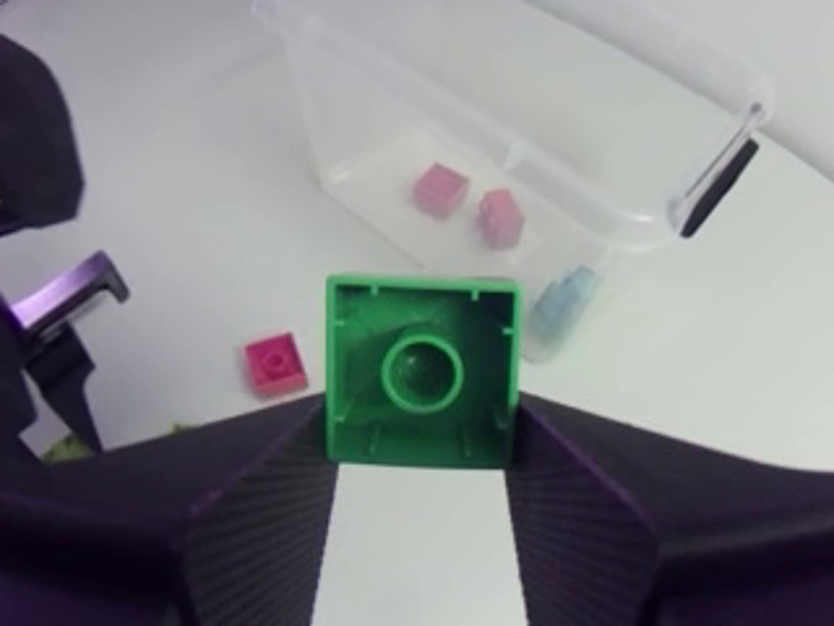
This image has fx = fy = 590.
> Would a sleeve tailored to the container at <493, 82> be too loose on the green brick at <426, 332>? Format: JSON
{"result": "yes"}
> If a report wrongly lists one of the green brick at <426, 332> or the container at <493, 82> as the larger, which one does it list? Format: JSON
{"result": "the green brick"}
